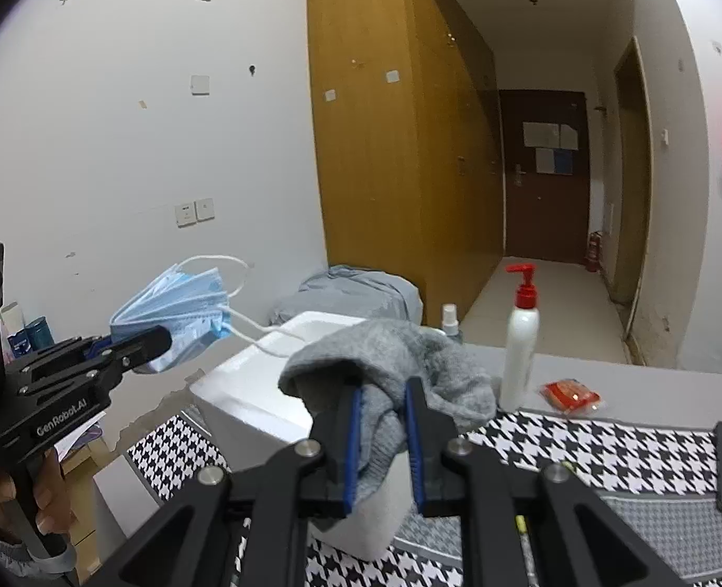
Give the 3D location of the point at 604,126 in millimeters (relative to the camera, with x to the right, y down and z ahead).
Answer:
(2448, -1751, 2232)

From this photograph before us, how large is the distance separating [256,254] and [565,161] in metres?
3.367

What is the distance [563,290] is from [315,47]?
2.744 meters

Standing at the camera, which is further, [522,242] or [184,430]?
[522,242]

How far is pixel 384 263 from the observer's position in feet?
5.346

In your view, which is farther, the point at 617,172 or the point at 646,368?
the point at 617,172

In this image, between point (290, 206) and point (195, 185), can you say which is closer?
point (195, 185)

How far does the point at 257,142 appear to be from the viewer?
128.0 centimetres

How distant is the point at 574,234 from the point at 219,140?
360.0 cm

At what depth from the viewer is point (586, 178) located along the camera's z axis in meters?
2.763

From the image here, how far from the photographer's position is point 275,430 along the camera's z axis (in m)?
0.192

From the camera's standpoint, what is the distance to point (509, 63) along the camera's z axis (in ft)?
8.931

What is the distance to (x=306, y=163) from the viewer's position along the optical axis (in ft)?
5.135

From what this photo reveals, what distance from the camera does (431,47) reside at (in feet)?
4.350

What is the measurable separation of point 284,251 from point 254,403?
130.5 cm

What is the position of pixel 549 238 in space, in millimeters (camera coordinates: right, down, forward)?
(2194, -660, 3258)

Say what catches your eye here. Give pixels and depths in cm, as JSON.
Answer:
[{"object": "table", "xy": [643, 397], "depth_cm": 32.6}, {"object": "pump bottle", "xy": [520, 344], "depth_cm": 34.5}, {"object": "packet", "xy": [569, 395], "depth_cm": 35.1}, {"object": "soft grey sock", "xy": [396, 366], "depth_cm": 11.3}, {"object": "foam box", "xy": [256, 381], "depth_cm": 29.7}]

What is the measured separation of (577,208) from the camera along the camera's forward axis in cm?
294.3
